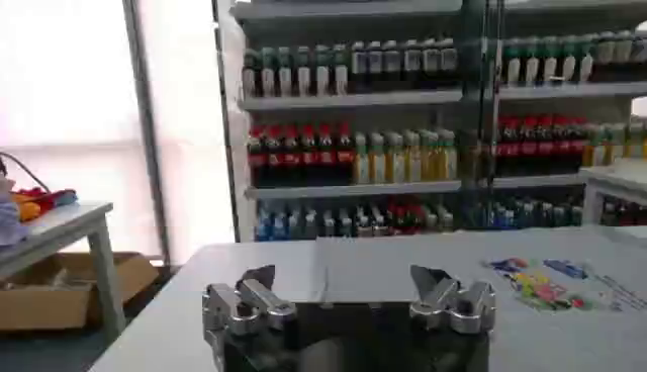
depth of the shirt at column 551, row 285: 45 cm.
front-most of the surface at column 33, row 110, the surface at column 566, row 64: The surface at column 566, row 64.
depth at the surface at column 592, row 197: 121 cm.
